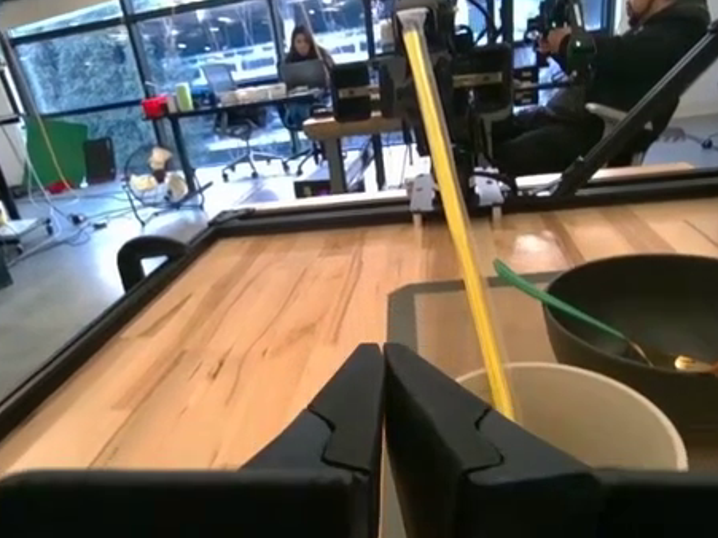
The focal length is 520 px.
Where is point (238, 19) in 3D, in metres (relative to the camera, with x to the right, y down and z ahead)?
(-1.050, -2.153, 4.442)

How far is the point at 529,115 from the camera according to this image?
2379mm

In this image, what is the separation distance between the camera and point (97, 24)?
14.701ft

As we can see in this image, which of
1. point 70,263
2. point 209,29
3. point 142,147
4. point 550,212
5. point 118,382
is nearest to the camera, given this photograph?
point 118,382

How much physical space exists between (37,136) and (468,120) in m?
5.268

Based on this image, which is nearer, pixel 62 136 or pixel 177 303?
pixel 177 303

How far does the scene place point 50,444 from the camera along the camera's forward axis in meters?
0.382

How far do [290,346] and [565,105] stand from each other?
2149mm

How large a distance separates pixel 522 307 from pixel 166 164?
4.698 meters

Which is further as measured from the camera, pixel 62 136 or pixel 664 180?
pixel 62 136

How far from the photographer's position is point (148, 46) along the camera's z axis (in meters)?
4.539

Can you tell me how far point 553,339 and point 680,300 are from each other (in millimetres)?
115

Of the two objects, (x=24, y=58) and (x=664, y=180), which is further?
(x=24, y=58)

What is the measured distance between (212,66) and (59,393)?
14.907 ft

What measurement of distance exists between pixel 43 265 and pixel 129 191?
3.682 ft

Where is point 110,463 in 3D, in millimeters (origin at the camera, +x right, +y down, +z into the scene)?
(-177, 139, 355)

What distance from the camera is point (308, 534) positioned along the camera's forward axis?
0.035 meters

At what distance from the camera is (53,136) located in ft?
15.485

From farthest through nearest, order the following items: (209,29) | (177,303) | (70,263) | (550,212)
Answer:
(209,29)
(70,263)
(550,212)
(177,303)

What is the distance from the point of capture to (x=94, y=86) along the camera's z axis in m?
4.652

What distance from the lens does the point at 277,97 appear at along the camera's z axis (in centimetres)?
443.8

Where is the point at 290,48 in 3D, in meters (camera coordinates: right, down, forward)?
(-0.598, -1.908, 4.474)

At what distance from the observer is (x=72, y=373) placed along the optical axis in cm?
47.6
